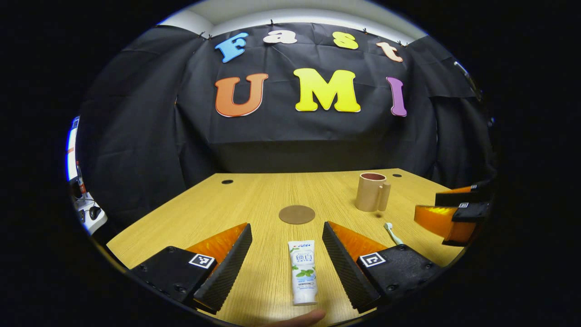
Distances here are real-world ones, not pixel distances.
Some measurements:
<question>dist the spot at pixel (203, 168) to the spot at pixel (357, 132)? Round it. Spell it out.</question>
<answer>Ninety-one centimetres.</answer>
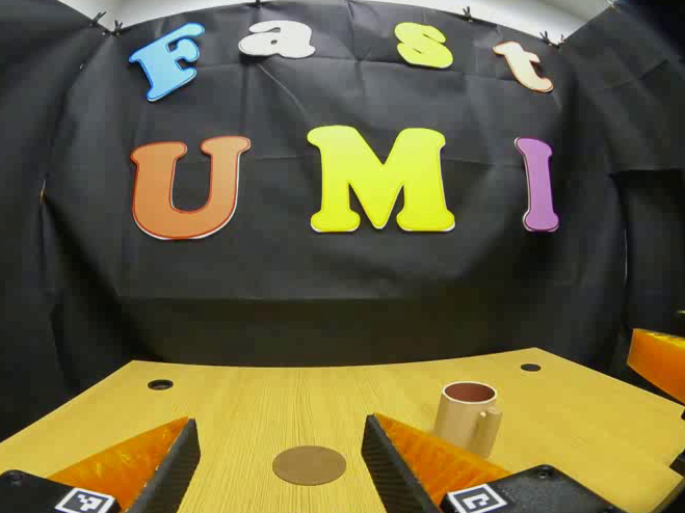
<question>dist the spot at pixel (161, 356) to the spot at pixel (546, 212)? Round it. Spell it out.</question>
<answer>One hundred sixteen centimetres.</answer>
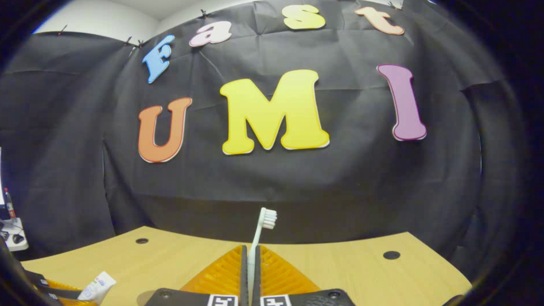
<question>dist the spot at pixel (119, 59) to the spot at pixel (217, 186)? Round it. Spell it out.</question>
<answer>One hundred twenty-eight centimetres.</answer>
